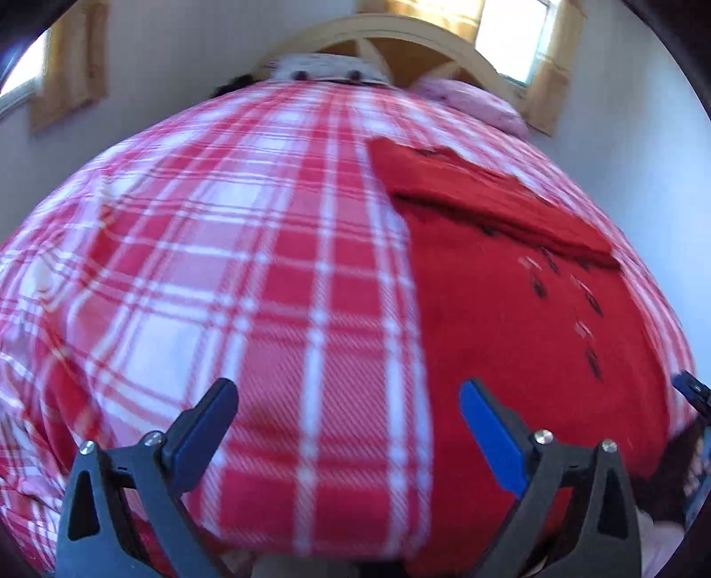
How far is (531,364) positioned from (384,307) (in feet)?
0.350

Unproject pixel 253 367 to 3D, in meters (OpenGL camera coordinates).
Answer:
(-0.046, -0.031, -0.126)

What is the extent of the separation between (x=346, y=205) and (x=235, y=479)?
0.221 meters

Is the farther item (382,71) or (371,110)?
(382,71)

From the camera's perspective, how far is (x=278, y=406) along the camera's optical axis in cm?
11.7

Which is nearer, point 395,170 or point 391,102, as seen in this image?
point 395,170

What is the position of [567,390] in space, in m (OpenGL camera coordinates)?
(0.153, -0.060, -0.136)

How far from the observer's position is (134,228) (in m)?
0.172

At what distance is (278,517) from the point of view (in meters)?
0.085

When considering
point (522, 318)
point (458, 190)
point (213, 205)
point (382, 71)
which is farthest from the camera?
point (382, 71)

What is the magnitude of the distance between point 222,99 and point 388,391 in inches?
32.50

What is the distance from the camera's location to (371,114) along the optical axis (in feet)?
1.710

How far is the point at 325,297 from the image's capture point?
6.30 inches

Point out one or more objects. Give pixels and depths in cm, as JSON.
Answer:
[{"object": "plaid bedspread", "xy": [266, 266], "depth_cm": 16.9}]

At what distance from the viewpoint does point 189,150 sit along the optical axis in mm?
279

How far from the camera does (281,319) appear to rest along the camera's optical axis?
0.146 m

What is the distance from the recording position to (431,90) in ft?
3.607
